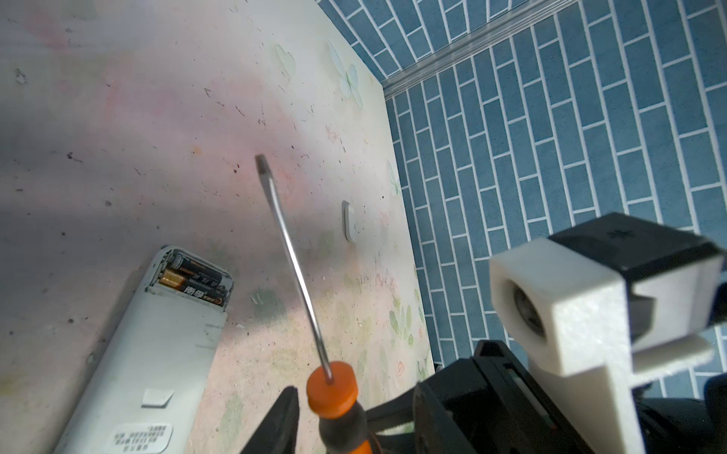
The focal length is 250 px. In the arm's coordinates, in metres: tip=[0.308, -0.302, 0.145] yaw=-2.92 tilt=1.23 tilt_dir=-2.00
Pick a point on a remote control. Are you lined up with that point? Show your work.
Remote control: at (156, 345)
Going straight down, the gripper lands at: (176, 385)
Offset right in the picture ≈ -0.016 m
Offset up in the picture ≈ 0.020 m
Picture right, in the arm's axes = (cos(yaw), sin(yaw)) = (cos(-2.92), sin(-2.92)) = (-0.976, -0.220)
Picture up, in the arm's axes = (-sin(yaw), cos(yaw)) = (0.220, -0.976)
Move = offset right × picture right + offset up × picture up = -0.016 × (-0.976, -0.220) + 0.020 × (0.220, -0.976) = (0.020, -0.016) m
New position = tip + move = (0.308, -0.302) + (0.020, -0.016) = (0.328, -0.318) m
Distance to move = √(0.020² + (-0.016)²) = 0.026 m
Lined up (within 0.02 m)? 0.026 ≥ 0.02, so no
